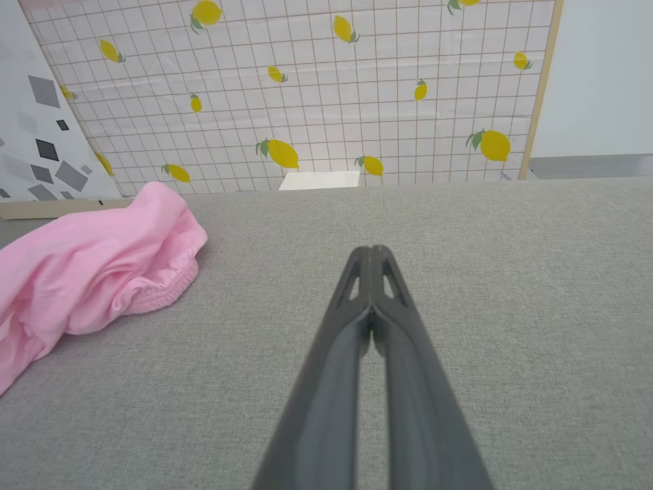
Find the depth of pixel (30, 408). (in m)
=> 0.255 meters or so.
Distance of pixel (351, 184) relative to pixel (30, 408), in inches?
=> It comes to 29.5 inches.
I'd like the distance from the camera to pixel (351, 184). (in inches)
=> Close to 34.9 inches.
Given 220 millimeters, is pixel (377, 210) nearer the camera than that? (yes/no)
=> no
